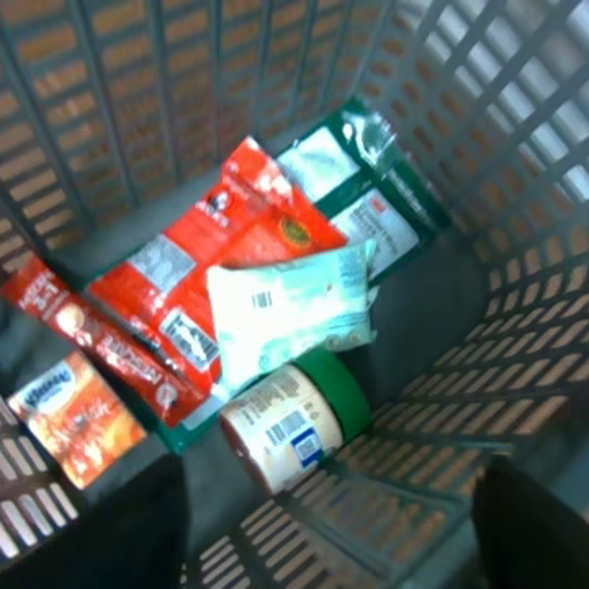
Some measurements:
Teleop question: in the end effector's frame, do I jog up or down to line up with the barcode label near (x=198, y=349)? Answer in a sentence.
To aim directly at the barcode label near (x=198, y=349), the end effector must shift, in its own frame, down.
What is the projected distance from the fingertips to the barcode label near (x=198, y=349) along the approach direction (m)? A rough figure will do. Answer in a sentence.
Projected onto the approach axis, the distance from the fingertips to the barcode label near (x=198, y=349) comes to 0.24 m.
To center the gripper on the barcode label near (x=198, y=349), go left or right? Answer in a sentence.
The lateral correction needed for the barcode label near (x=198, y=349) is to the left.
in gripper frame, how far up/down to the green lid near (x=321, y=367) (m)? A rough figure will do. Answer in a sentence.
The gripper's vertical error to the green lid near (x=321, y=367), expressed in its own frame, is 0.13 m down.
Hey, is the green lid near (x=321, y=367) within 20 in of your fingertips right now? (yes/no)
Yes.
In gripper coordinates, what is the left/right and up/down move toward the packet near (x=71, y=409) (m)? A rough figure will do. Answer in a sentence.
To line the gripper up with the packet near (x=71, y=409) in its own frame, it should move 0.16 m left and 0.14 m down.
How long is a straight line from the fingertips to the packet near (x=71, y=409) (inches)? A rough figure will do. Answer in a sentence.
The Euclidean distance from the gripper fingertips to the packet near (x=71, y=409) is 11 in.
